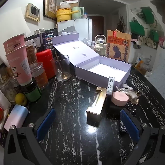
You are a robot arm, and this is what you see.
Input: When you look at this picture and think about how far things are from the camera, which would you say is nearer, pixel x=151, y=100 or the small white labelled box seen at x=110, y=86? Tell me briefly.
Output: Should be the small white labelled box seen at x=110, y=86.
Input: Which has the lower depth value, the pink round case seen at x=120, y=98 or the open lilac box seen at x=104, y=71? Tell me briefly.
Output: The pink round case is nearer.
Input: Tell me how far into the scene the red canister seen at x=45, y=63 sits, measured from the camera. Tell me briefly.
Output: It's roughly 34.3 cm from the lens.
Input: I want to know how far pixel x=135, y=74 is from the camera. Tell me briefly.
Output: Approximately 39.7 cm.
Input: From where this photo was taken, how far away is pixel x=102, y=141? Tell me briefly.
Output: It's 14.7 cm away.
